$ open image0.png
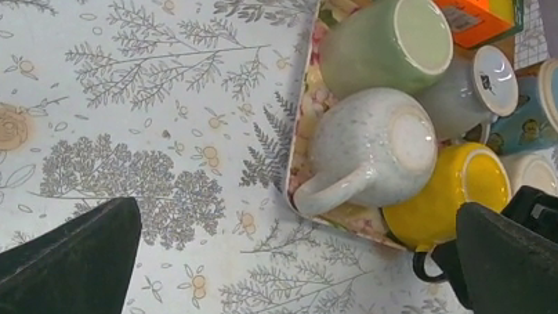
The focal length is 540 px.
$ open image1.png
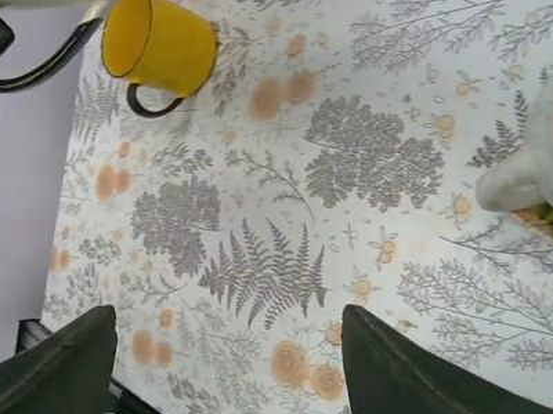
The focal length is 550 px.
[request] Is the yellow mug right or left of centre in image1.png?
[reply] left
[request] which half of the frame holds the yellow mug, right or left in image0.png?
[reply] right
